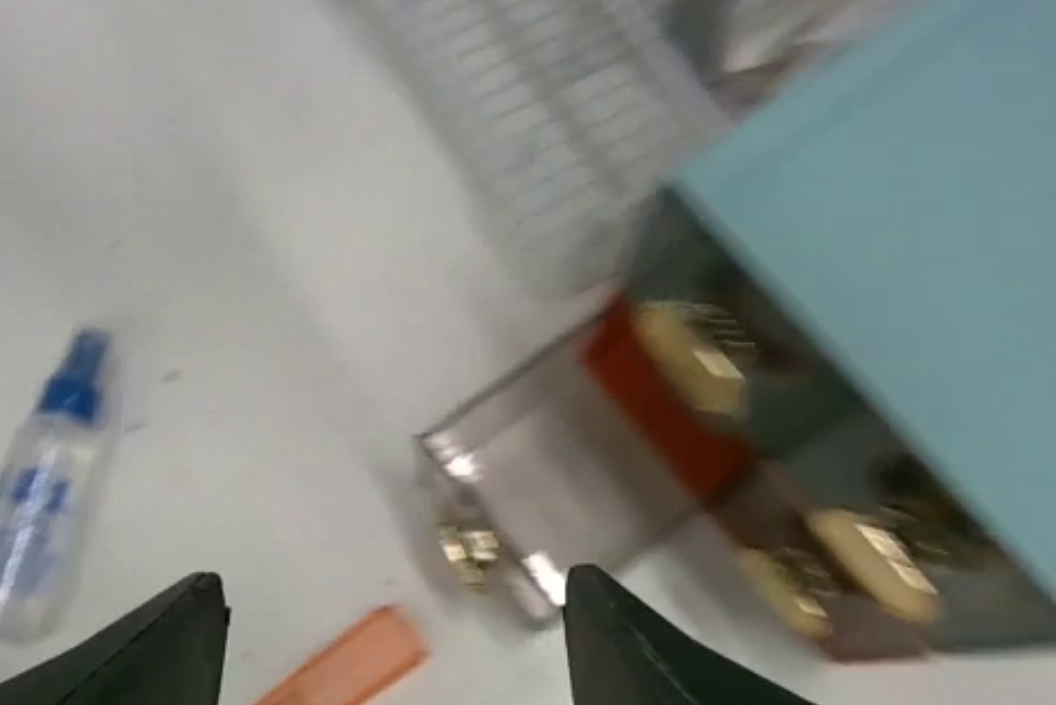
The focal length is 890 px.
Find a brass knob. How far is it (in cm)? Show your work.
Position in the image: (703, 350)
Opposite edges: (655, 303), (746, 393)
Size in the image = sqrt((746 - 655)^2 + (393 - 303)^2) = 128 px
Real size ≈ 3.9 cm
Distance from the camera = focal length * real size / size in the image = 890 * 3.9 / 128 = 27.1 cm
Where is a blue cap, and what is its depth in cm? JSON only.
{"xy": [73, 390], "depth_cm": 36.1}
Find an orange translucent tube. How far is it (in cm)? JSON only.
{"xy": [383, 647], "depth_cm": 34.6}
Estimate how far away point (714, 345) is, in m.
0.264
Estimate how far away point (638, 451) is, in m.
0.377
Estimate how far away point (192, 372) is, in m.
0.386
